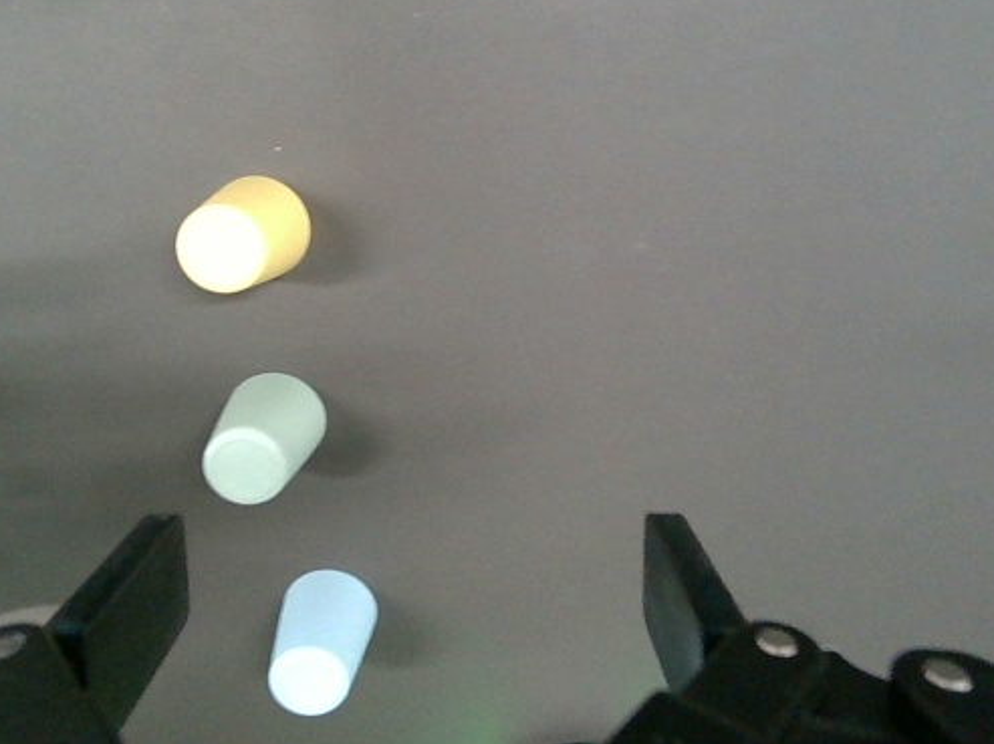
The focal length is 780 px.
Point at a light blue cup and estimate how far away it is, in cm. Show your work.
Location: (321, 642)
Edge pixels: (278, 633), (366, 655)
Apparent size = sqrt((366 - 278)^2 + (655 - 633)^2) = 91 px
Actual size ≈ 6.9 cm
Distance from the camera = focal length * actual size / apparent size = 780 * 6.9 / 91 = 59.1 cm
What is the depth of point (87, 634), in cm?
11.5
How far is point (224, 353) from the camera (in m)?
0.59
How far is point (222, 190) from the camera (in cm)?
53.4
